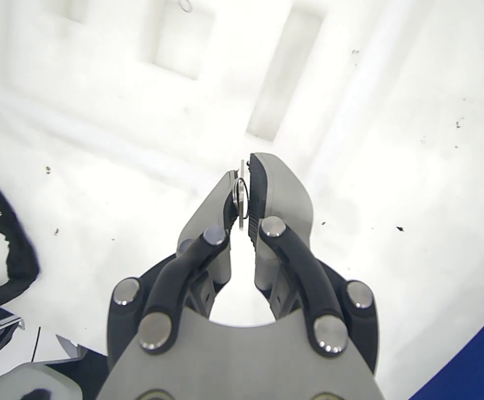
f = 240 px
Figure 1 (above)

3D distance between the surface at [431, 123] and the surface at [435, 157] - 0.031 m
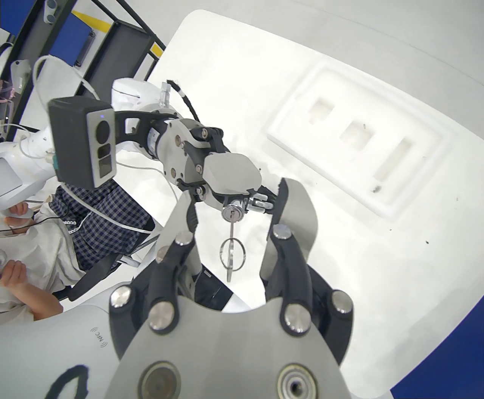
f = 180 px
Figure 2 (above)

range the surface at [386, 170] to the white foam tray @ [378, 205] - 0.073 m
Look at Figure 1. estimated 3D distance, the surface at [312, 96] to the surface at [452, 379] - 0.389 m
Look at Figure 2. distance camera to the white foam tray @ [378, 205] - 0.339 m
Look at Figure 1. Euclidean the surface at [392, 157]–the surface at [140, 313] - 0.218 m
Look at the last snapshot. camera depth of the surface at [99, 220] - 0.636 m
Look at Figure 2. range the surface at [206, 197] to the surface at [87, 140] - 0.109 m
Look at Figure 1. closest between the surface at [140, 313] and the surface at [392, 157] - the surface at [140, 313]
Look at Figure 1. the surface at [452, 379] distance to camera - 0.280 m
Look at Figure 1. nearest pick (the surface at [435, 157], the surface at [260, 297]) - the surface at [435, 157]
